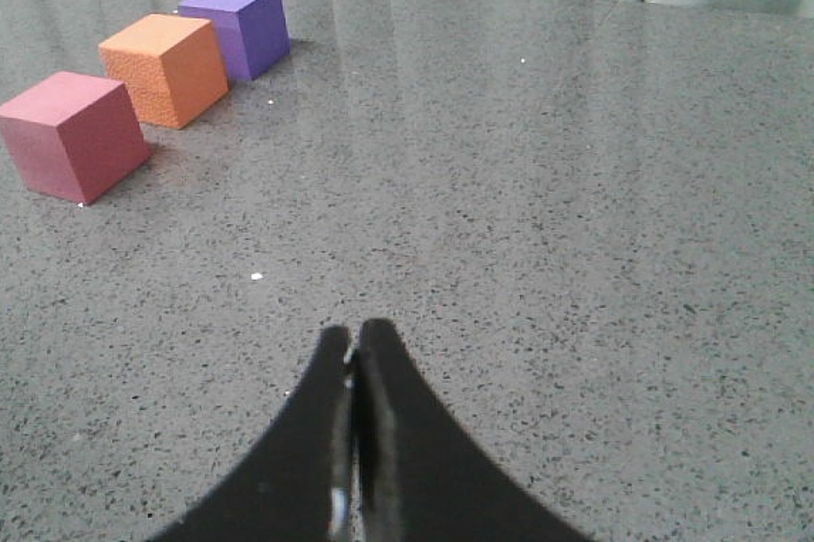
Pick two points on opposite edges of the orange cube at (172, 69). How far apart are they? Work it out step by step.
Physical size ≈ 8.5 cm
Opposite edges: (142, 18), (198, 113)
Apparent size = √((198 − 142)² + (113 − 18)²) = 110 px
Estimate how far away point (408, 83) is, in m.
0.536
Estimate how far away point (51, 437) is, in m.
0.305
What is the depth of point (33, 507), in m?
0.279
